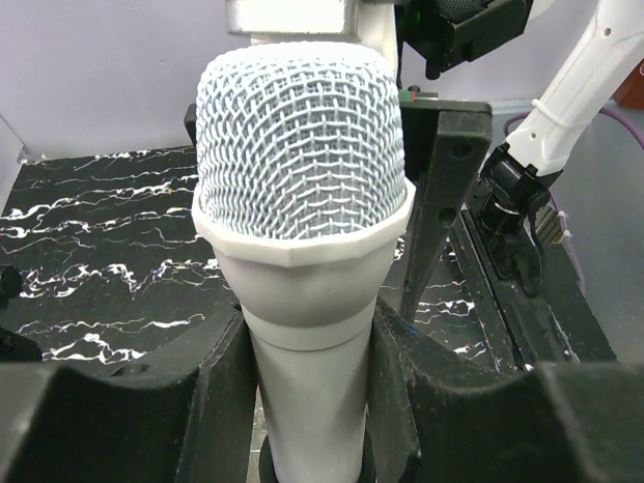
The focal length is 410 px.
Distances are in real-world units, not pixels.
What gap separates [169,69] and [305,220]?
0.681 metres

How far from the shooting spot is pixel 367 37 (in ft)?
0.476

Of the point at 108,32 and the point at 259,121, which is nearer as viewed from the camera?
the point at 259,121

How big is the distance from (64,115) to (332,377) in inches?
30.90

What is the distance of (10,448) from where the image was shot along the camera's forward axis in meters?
0.030

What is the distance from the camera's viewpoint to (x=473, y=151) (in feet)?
0.525

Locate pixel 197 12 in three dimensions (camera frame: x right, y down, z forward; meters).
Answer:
(-0.181, -0.333, 0.588)

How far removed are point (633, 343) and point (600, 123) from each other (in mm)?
449

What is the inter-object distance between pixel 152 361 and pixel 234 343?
0.020m

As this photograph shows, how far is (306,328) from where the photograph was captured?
0.094 metres

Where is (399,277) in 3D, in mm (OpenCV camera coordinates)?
(111, 51, 583)

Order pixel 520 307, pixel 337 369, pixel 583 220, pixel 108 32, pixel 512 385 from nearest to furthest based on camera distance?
pixel 512 385, pixel 337 369, pixel 520 307, pixel 108 32, pixel 583 220

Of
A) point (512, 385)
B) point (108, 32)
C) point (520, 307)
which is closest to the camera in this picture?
point (512, 385)

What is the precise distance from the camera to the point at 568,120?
0.449 metres

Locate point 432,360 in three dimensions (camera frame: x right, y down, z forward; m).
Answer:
(0.022, 0.024, 0.081)

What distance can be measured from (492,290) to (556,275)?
3.95 inches

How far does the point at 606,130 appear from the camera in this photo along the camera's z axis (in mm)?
763

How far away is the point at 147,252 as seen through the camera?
0.608m

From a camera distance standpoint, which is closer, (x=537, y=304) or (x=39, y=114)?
(x=537, y=304)

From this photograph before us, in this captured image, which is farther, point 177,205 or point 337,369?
point 177,205

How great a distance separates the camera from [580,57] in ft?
1.360

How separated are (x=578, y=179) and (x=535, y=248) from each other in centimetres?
19.4

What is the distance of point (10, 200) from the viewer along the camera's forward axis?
2.188ft
